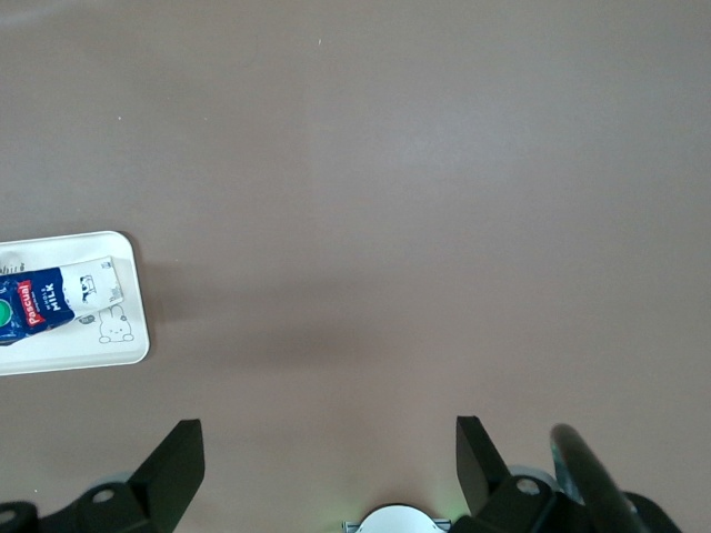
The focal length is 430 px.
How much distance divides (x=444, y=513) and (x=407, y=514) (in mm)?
69

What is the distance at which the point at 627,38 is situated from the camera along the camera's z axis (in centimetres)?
60.3

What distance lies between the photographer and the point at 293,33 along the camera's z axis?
624 mm

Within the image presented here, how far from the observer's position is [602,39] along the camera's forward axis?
0.605 m

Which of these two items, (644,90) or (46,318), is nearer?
(46,318)

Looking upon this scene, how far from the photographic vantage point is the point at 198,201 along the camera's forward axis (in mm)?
668

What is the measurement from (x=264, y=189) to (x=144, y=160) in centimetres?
19.3

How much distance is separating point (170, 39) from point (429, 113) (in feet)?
1.312

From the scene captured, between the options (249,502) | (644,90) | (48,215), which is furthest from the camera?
(249,502)

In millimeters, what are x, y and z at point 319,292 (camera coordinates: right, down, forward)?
(-61, 38, 682)

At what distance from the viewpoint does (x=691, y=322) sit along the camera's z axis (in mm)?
661

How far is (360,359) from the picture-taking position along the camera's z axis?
695 millimetres

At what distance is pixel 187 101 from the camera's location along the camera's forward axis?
646 millimetres

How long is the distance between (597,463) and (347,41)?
64.3 cm

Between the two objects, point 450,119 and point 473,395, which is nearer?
point 450,119

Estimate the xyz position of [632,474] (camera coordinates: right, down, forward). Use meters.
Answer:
(0.454, 0.342, 0.704)

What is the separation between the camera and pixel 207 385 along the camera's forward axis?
71.5 cm

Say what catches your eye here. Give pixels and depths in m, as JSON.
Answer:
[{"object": "tray", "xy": [78, 353], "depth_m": 0.711}, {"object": "milk", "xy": [56, 298], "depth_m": 0.578}]
